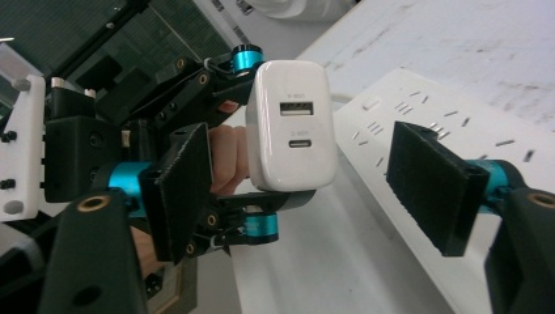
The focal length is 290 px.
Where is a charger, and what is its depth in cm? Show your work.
Pixel: (293, 134)
Opposite edges: (288, 61), (294, 191)
Span in pixels = √((294 − 288)² + (191 − 61)²) = 130 px
Physical span ≈ 4.7 cm
Depth = focal length × physical span ÷ span in pixels = 290 × 4.7 ÷ 130 = 10.5 cm
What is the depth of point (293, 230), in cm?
24.2
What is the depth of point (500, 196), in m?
0.070
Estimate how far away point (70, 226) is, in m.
0.059
